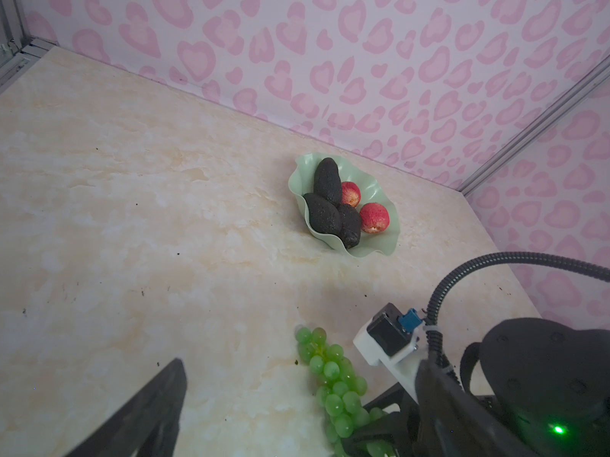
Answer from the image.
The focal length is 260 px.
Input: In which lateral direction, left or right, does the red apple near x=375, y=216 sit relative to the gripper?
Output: Right.
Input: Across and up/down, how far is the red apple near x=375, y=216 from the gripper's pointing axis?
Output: Right: 14.1 cm and down: 10.0 cm.
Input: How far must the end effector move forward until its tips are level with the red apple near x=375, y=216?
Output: 35.4 cm.
